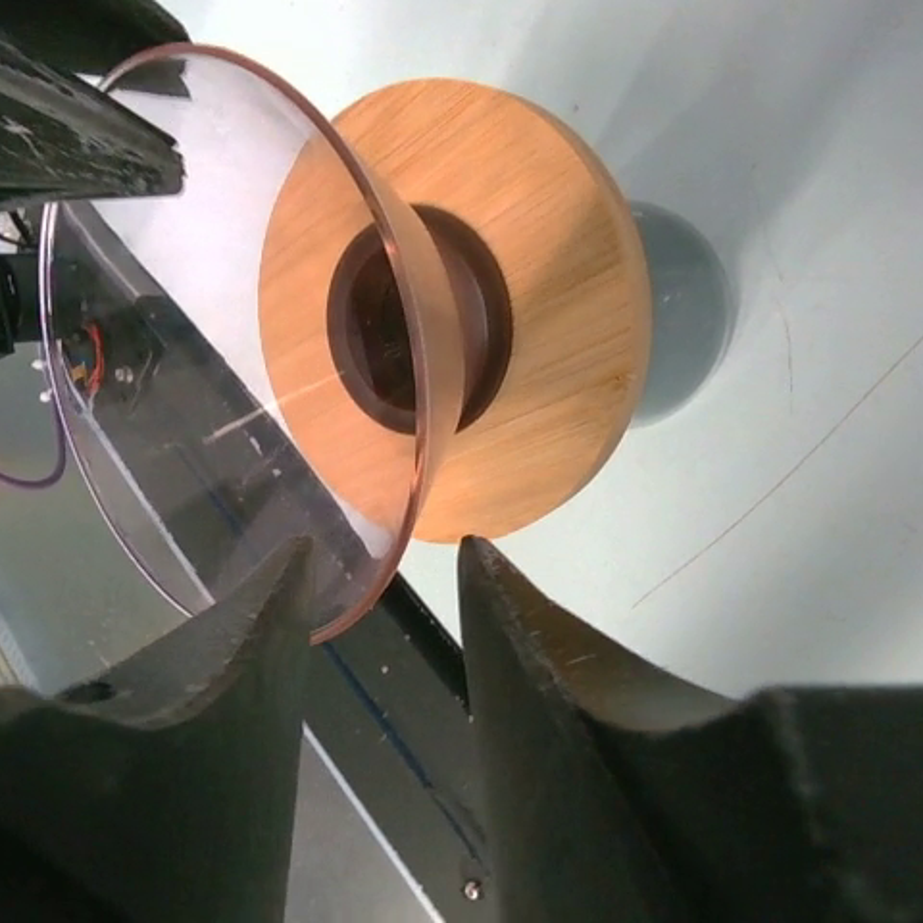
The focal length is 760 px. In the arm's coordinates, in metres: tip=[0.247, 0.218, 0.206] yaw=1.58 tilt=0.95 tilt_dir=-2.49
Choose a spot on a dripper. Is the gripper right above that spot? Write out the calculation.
Dripper: at (193, 385)
Spot straight below the gripper: (522, 504)
Offset right in the picture ≈ -0.078 m
Offset up in the picture ≈ 0.029 m
Picture right, in the arm's axes = (cos(yaw), sin(yaw)) = (cos(1.58), sin(1.58)) = (-0.009, 1.000)
Picture up, in the arm's axes = (-sin(yaw), cos(yaw)) = (-1.000, -0.009)
Move = offset right · picture right + offset up · picture up = -0.078 · (-0.009, 1.000) + 0.029 · (-1.000, -0.009) = (-0.028, -0.078) m
New position = tip + move = (0.247, 0.218) + (-0.028, -0.078) = (0.219, 0.140) m
Length of the move = √((-0.028)² + (-0.078)²) = 0.083 m
Lined up (within 0.02 m)? 0.083 ≥ 0.02, so no
